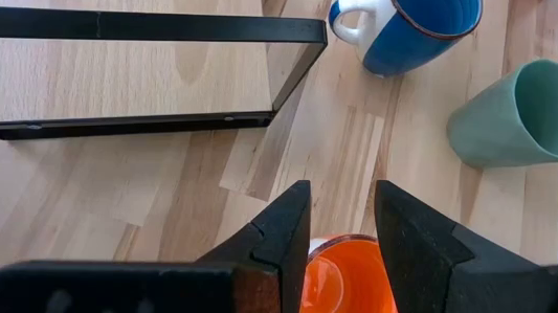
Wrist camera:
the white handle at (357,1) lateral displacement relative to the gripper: right by 2 centimetres
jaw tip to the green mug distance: 22 centimetres
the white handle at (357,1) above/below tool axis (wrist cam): up by 6 centimetres
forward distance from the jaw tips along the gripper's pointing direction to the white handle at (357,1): 20 centimetres
